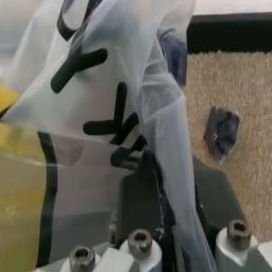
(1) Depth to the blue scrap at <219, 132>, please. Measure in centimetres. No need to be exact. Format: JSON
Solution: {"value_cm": 39}
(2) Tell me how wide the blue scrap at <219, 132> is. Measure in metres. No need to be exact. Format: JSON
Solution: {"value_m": 0.04}
